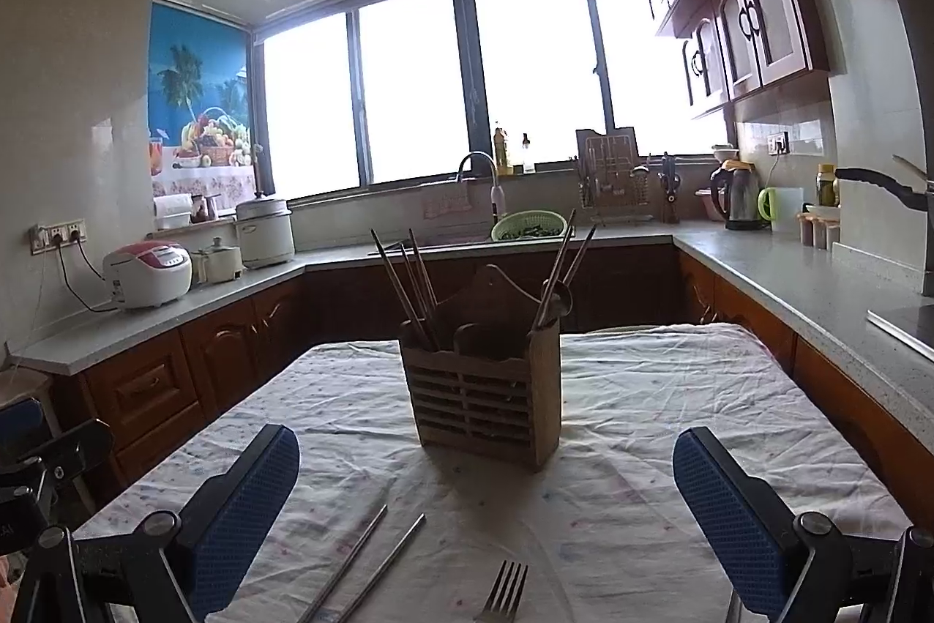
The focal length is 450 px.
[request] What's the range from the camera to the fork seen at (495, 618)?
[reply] It's about 24.0 centimeters away.
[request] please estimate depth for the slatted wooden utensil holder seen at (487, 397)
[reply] Depth: 41.0 centimeters.
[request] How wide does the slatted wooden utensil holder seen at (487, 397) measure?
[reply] I'd say 15.7 centimeters.
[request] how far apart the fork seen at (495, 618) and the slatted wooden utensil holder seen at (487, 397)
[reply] Roughly 20.7 centimeters in a straight line.
